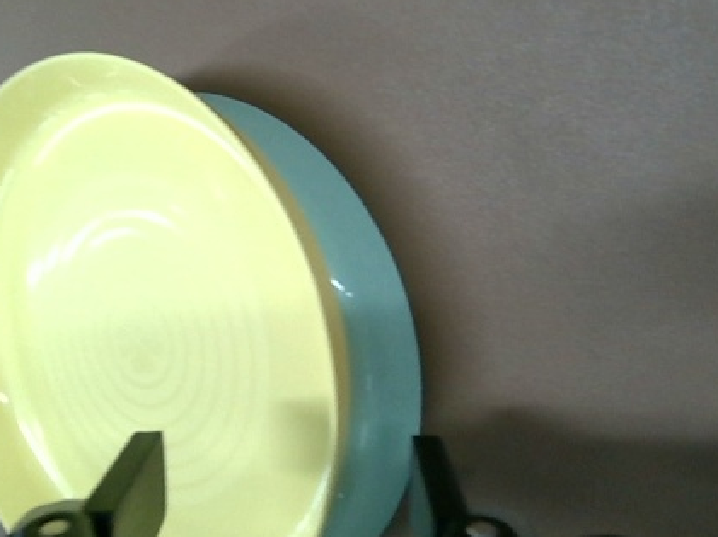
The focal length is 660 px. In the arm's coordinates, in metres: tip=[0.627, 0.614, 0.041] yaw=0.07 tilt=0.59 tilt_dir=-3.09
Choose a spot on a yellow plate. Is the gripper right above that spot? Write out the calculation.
Yellow plate: pixel (128, 285)
Where the gripper would land: (341, 436)
Offset right in the picture ≈ -0.086 m
Offset up in the picture ≈ 0.035 m
Picture right, in the arm's axes = (cos(yaw), sin(yaw)) = (cos(0.07), sin(0.07)) = (0.998, 0.070)
Picture up, in the arm's axes = (-sin(yaw), cos(yaw)) = (-0.070, 0.998)
Move = offset right × picture right + offset up × picture up = -0.086 × (0.998, 0.070) + 0.035 × (-0.070, 0.998) = (-0.088, 0.029) m
Goal = tip + move = (0.627, 0.614) + (-0.088, 0.029) = (0.539, 0.643) m
Distance to move = √((-0.088)² + 0.029²) = 0.093 m
Lined up (within 0.02 m)? 0.093 ≥ 0.02, so no
